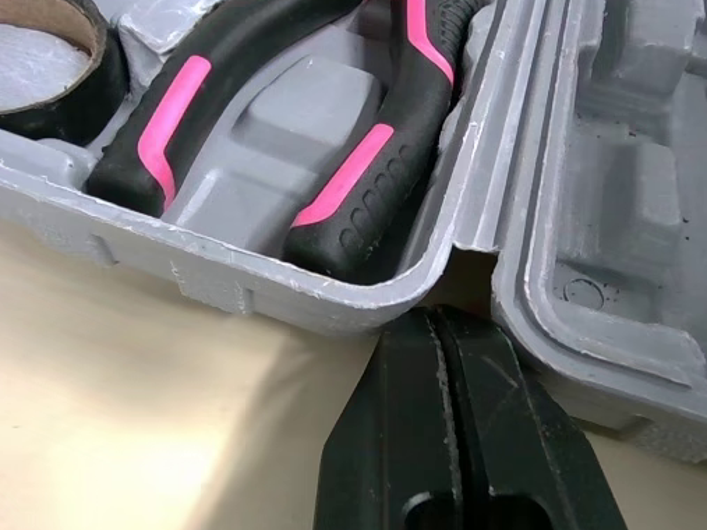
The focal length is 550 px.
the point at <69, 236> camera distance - 93mm.
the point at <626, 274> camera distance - 99mm.
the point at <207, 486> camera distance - 83mm.
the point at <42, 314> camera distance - 94mm.
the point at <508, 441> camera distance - 59mm.
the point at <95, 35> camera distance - 110mm.
